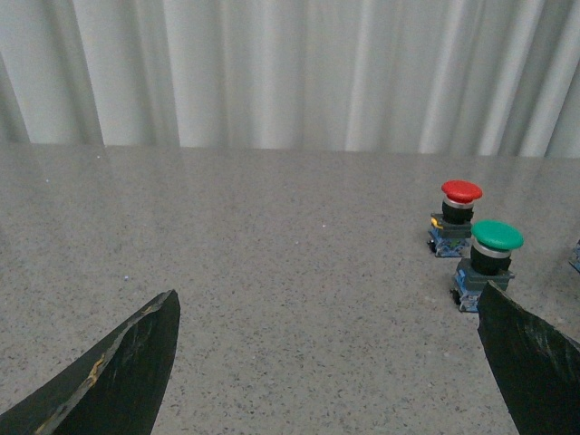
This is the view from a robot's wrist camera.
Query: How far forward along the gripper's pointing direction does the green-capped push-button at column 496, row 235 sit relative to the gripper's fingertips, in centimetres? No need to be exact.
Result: 16 cm.
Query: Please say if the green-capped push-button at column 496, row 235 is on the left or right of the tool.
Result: Right.
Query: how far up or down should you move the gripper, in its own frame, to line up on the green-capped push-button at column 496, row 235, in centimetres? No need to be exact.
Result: Down 8 cm.
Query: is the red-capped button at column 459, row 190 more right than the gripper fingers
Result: Yep.
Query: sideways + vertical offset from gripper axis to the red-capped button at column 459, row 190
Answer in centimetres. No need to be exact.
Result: Right 16 cm; down 8 cm.
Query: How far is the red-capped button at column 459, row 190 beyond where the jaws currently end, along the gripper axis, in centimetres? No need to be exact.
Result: 24 cm.
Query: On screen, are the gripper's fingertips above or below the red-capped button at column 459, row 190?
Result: Below.
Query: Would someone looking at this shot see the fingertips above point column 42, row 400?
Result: Yep.
